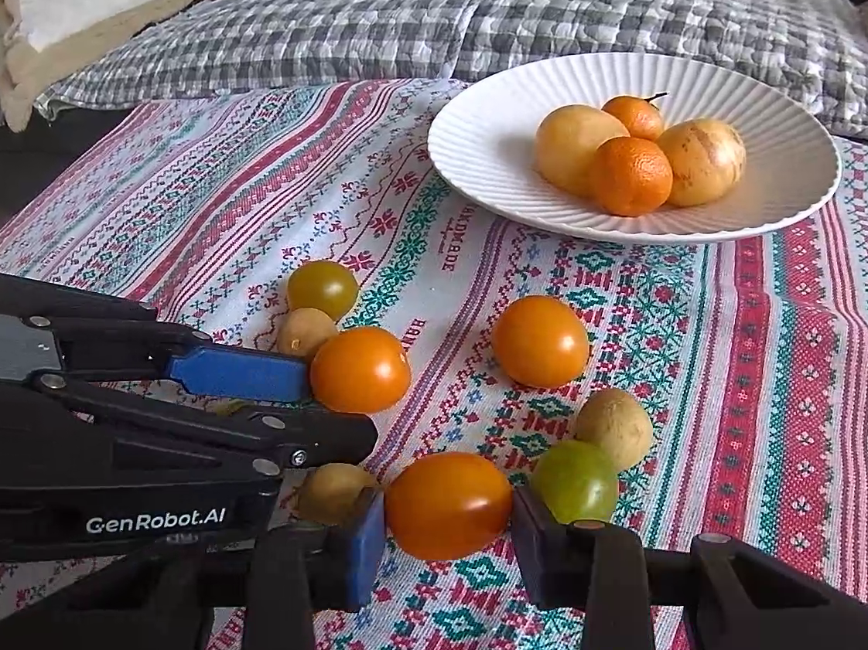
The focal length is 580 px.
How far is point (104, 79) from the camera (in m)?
0.631
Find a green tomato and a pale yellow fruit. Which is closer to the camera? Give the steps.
Green tomato: pixel (574, 476), depth ≈ 15.2 cm
Pale yellow fruit: pixel (574, 131), depth ≈ 25.6 cm
Depths: 15.2 < 25.6
Closer to the camera: green tomato
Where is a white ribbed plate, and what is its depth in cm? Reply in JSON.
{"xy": [483, 131], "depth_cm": 30.1}
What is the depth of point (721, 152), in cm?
22.9
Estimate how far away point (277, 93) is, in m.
0.451
